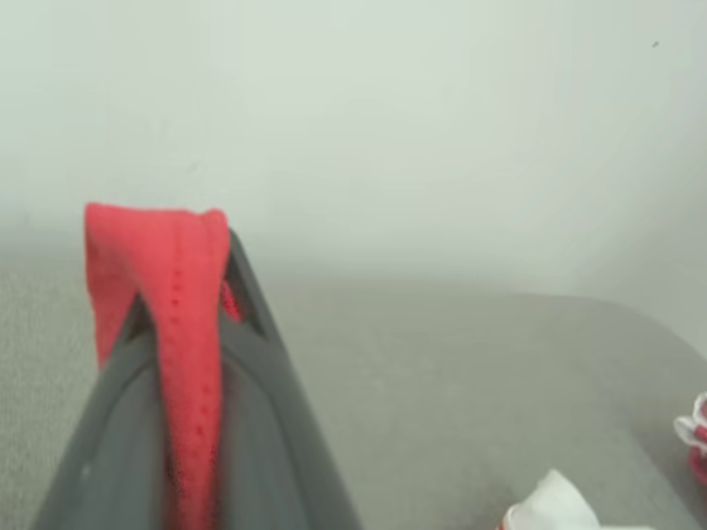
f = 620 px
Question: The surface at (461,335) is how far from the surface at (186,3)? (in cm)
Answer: Somewhere around 30.0 cm.

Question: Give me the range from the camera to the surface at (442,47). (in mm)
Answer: It's roughly 512 mm from the lens.

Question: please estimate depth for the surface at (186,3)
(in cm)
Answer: Close to 39.0 cm.

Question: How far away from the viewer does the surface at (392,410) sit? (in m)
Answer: 0.364 m, roughly.

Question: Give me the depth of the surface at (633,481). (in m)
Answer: Around 0.423 m.

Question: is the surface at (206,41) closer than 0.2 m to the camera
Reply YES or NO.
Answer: NO

